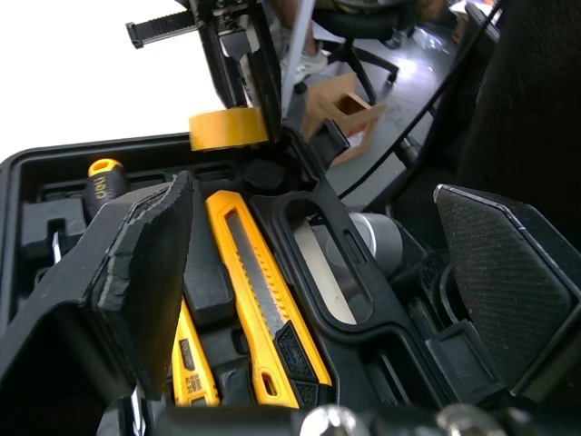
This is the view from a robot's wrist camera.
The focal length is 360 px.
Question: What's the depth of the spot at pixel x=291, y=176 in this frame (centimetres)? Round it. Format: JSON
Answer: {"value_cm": 27}

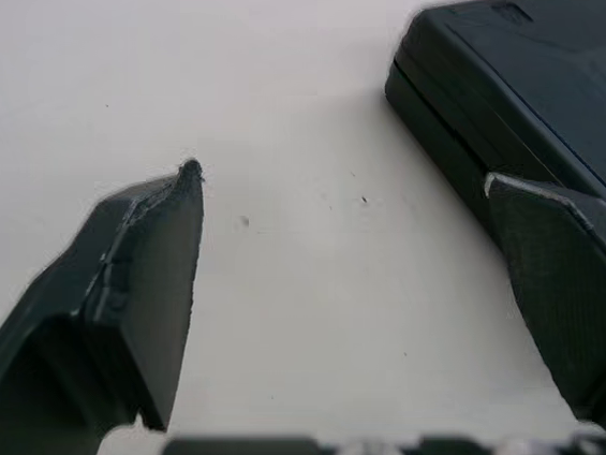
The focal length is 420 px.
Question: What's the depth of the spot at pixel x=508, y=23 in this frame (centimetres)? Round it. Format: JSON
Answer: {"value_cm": 19}

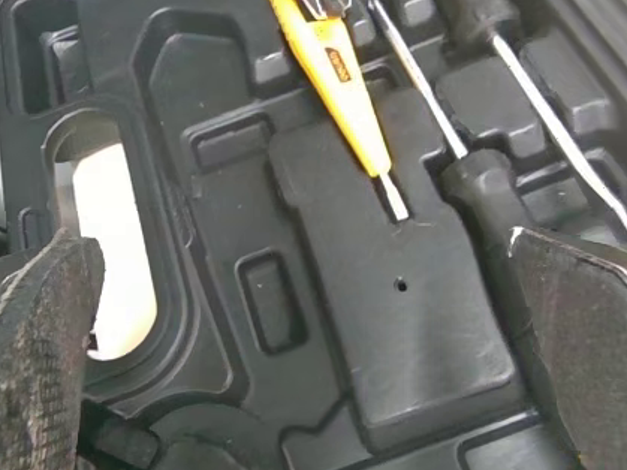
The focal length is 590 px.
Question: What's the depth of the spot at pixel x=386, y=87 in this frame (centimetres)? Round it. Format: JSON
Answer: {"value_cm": 19}

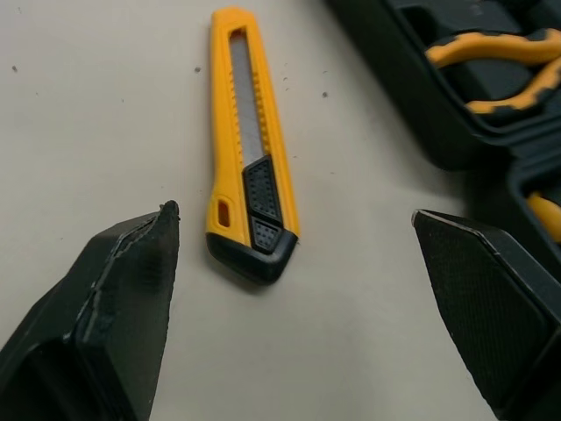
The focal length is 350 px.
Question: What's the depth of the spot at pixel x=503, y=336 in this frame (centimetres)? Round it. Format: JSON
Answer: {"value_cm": 6}

